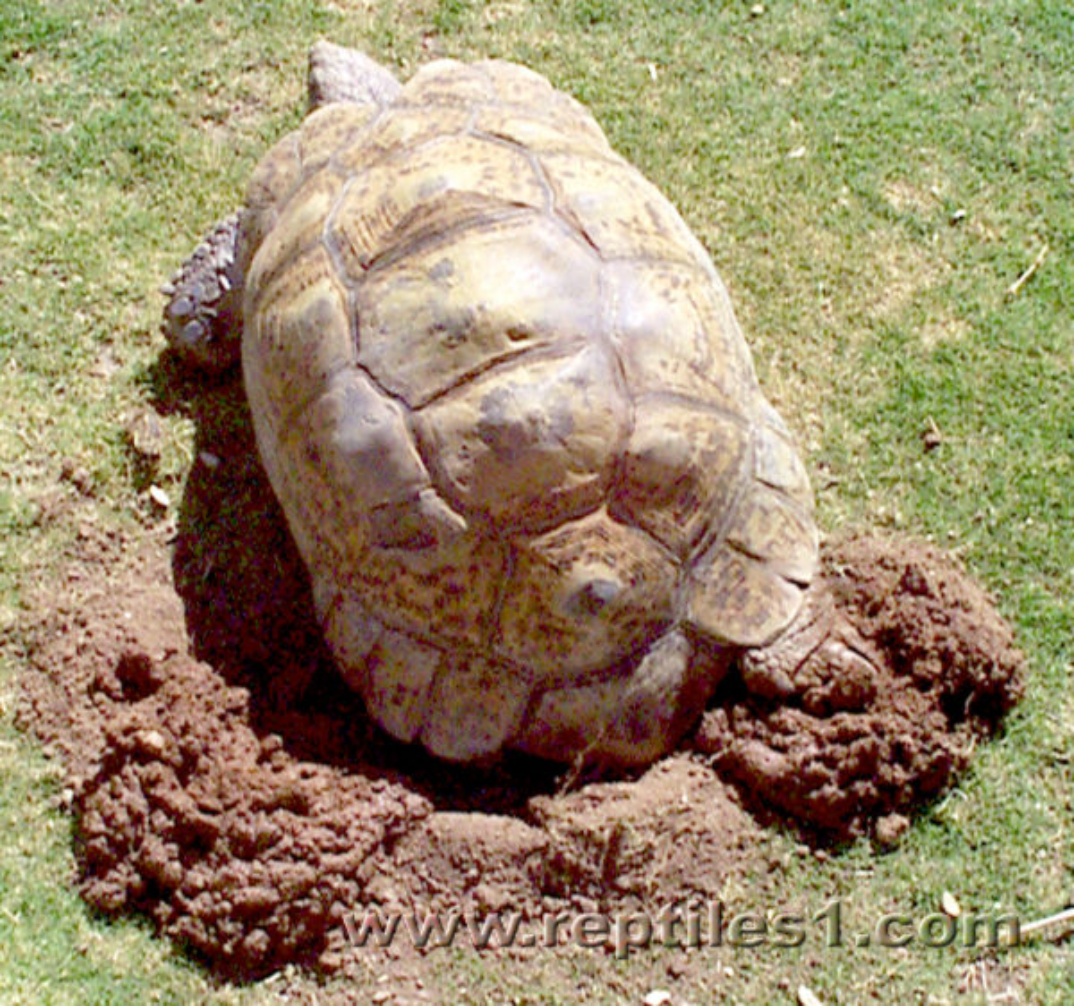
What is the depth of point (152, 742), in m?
3.611
